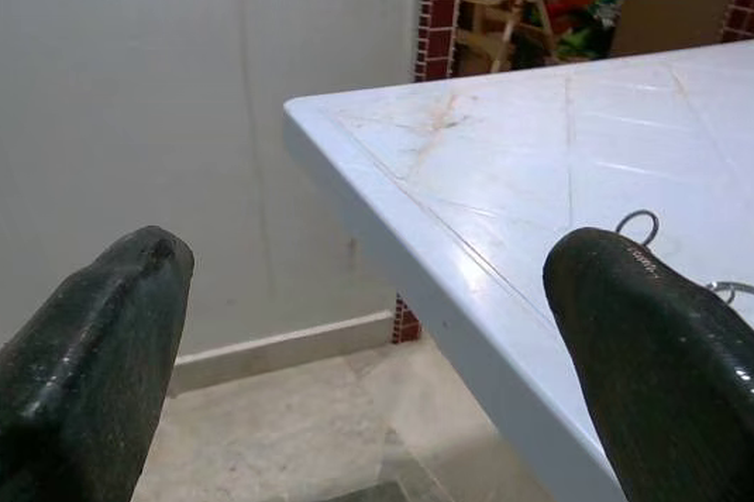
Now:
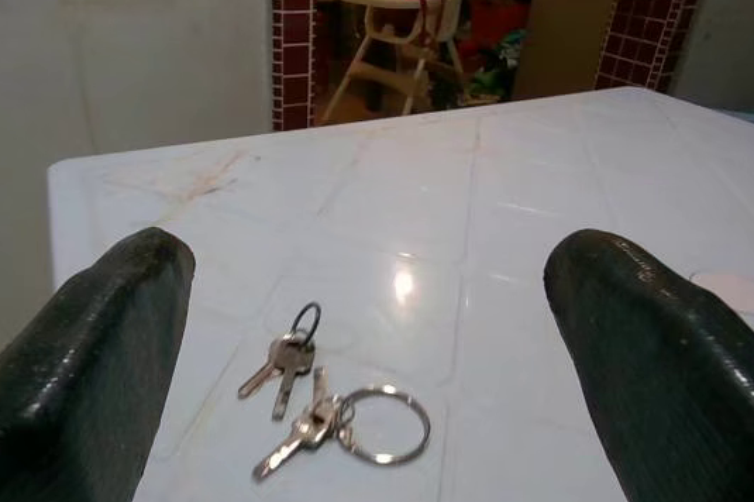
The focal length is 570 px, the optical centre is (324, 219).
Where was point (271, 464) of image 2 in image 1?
hidden
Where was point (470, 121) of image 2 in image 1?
[655, 67]
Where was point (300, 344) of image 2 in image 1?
hidden
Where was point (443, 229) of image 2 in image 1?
[697, 158]
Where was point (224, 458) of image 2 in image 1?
hidden
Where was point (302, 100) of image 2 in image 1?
[443, 54]
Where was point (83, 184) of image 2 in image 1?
[330, 118]
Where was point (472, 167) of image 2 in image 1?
[688, 106]
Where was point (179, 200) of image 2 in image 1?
[429, 132]
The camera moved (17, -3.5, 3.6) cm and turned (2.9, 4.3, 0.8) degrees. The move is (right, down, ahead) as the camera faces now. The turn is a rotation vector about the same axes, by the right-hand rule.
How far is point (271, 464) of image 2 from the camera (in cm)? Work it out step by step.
In image 1: hidden, so can't triangulate
Estimated depth ~ 23.7 cm
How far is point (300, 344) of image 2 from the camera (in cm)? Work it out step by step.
In image 1: hidden, so can't triangulate
Estimated depth ~ 30.4 cm
